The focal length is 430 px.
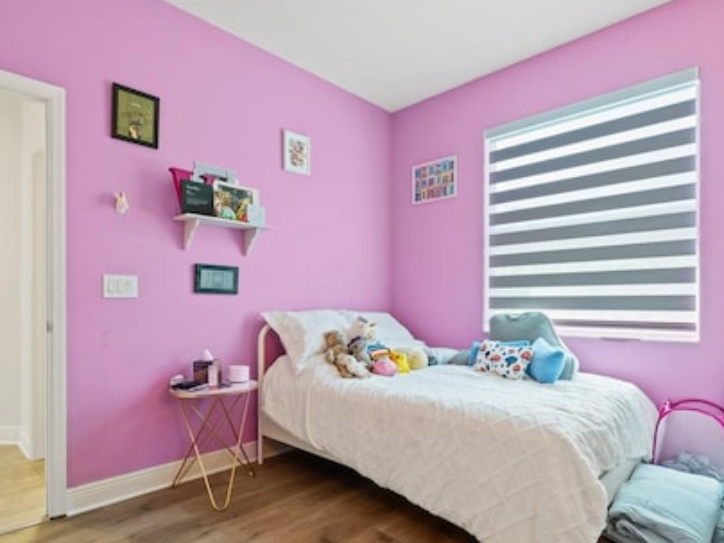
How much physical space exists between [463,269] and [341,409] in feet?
5.43

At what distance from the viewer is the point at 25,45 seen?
206 cm

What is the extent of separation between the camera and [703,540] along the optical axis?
1555 mm

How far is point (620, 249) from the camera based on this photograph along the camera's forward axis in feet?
8.84

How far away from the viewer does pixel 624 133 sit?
2.75 metres

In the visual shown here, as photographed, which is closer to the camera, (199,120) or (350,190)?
(199,120)

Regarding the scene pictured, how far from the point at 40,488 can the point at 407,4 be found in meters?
3.44

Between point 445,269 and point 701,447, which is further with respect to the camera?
point 445,269

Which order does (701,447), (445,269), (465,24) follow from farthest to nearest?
(445,269) > (465,24) > (701,447)

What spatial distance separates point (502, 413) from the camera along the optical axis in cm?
173

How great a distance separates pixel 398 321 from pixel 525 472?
2.23 meters

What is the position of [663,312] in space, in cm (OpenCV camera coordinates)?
(174, 25, 252)

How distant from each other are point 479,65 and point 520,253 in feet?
4.53

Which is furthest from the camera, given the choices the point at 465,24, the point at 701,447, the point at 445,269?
the point at 445,269

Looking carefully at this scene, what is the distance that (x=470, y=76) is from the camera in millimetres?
3384

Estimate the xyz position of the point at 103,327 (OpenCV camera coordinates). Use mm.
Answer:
(-1358, 301, 2211)

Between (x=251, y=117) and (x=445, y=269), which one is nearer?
(x=251, y=117)

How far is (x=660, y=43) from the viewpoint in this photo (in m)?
2.61

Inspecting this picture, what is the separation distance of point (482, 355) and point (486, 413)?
940 millimetres

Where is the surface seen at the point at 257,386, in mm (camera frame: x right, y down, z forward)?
(-625, 692, 2501)

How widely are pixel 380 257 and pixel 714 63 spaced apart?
2425 millimetres

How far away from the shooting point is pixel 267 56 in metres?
3.05

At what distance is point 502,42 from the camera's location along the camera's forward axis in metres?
2.94
